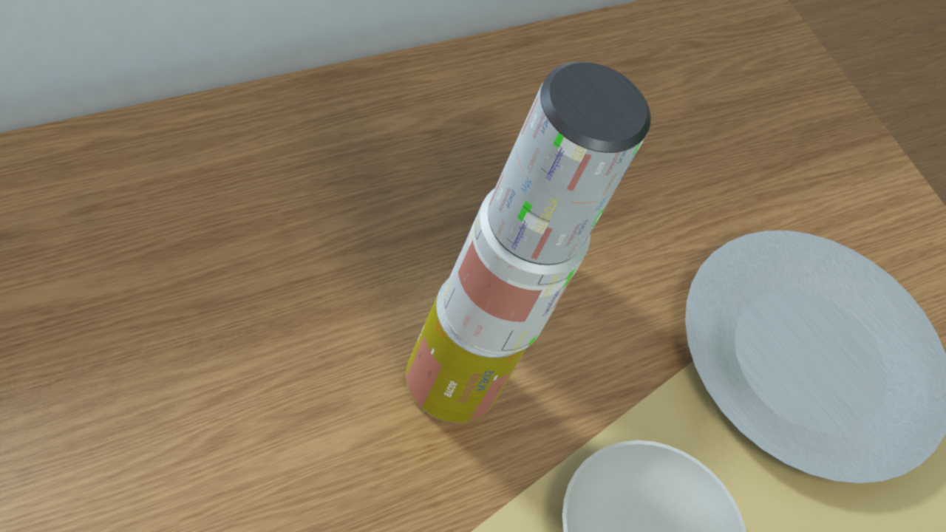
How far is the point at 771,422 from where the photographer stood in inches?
41.60

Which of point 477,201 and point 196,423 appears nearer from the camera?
point 196,423

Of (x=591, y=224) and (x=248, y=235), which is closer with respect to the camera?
(x=591, y=224)

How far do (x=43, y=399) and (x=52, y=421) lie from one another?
0.061 feet

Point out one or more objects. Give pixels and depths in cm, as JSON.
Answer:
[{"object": "can", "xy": [567, 161], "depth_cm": 73.4}]

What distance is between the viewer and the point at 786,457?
1.03 m

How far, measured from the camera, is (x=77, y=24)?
1.03 meters

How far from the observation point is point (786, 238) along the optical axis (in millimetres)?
1158

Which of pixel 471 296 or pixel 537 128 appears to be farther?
pixel 471 296

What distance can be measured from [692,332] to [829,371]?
0.433ft

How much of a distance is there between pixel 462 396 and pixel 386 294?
0.424 ft

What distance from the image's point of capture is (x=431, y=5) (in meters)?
1.23

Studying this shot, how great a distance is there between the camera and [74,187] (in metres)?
1.02

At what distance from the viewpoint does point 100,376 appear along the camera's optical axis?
0.94 m

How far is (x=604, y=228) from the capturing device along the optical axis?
3.739 feet

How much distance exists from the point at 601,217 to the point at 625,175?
0.06 metres

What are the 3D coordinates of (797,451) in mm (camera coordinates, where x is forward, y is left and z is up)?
(1040, -258, -147)

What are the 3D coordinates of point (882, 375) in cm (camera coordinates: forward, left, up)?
(112.0, -35.0, -9.4)
